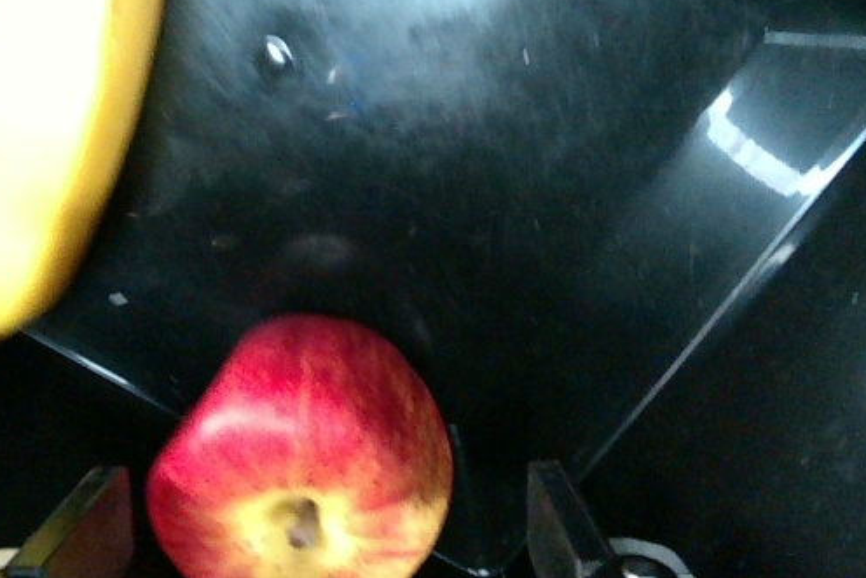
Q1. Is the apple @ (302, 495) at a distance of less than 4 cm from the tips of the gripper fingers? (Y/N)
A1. Y

